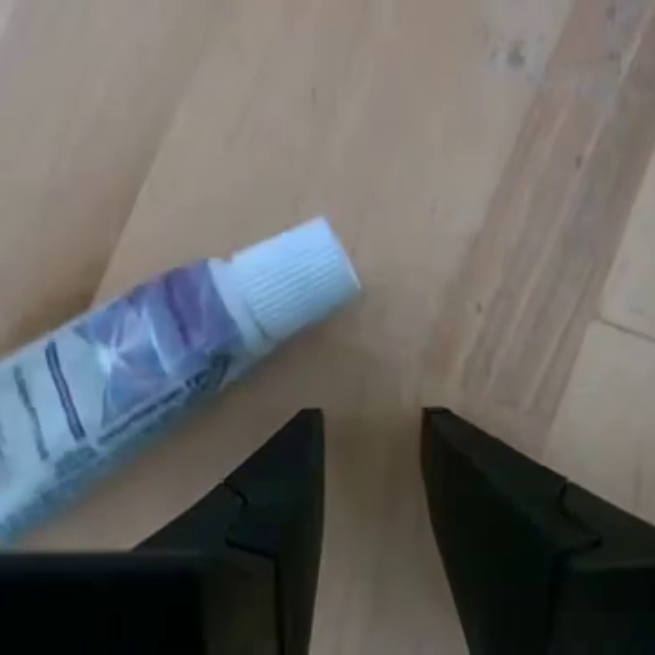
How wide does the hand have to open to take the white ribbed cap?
~19 mm
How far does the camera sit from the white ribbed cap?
~100 mm
